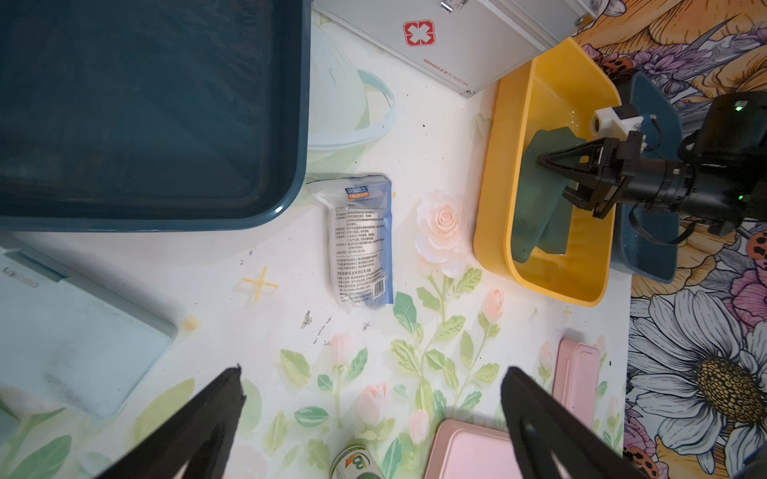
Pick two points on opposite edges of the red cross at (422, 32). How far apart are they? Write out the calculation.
True size ~ 3.3 cm
Edges: (405, 34), (434, 32)
Apparent size = sqrt((434 - 405)**2 + (34 - 32)**2) = 29 px
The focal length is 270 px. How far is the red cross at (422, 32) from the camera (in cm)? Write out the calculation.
Distance from the camera = focal length * true size / apparent size = 270 * 3.3 / 29 = 30.7 cm
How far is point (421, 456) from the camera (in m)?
0.343
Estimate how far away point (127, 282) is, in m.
0.220
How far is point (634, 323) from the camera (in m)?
0.661
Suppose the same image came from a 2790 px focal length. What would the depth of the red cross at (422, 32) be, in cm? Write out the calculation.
Distance from the camera = focal length * true size / apparent size = 2790 * 3.3 / 29 = 317.5 cm
